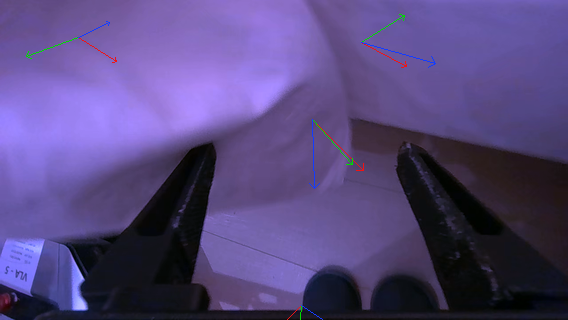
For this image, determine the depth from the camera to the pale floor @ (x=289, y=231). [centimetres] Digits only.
63.7

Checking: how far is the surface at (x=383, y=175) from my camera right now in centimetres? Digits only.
58.4

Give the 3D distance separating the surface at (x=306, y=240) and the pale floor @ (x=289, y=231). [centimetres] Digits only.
4.3

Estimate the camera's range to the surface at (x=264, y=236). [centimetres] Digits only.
65.3

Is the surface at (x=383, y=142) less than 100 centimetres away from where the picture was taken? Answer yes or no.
yes

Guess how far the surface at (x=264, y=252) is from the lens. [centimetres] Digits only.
65.3

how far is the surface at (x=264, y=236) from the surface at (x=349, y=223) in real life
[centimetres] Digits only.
19.5

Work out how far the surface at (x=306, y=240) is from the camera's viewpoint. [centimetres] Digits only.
62.7

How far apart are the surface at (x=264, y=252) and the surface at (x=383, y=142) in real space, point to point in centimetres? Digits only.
35.5

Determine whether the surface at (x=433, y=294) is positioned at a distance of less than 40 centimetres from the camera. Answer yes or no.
no

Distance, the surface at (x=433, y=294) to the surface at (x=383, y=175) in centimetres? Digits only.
24.3

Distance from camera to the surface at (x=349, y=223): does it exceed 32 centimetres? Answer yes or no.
yes

